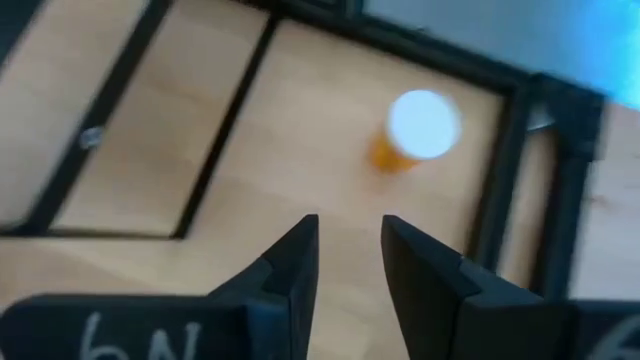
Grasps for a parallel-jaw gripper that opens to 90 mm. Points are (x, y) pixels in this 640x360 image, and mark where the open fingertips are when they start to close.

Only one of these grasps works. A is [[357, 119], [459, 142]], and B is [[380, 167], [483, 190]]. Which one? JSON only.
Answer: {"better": "A", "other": "slips"}

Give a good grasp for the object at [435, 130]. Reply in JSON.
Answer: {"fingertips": [[374, 105], [440, 172]]}

